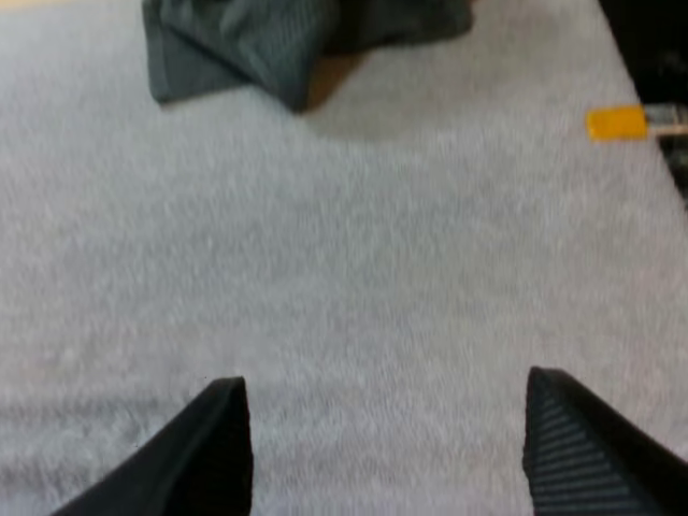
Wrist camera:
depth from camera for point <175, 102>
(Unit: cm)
38.2 cm
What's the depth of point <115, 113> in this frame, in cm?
38.4 cm
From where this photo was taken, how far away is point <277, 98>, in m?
0.362 m
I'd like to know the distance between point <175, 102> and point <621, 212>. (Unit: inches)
9.8 in
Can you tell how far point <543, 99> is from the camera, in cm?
34.5 cm
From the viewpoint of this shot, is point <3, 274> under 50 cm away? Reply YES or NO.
YES
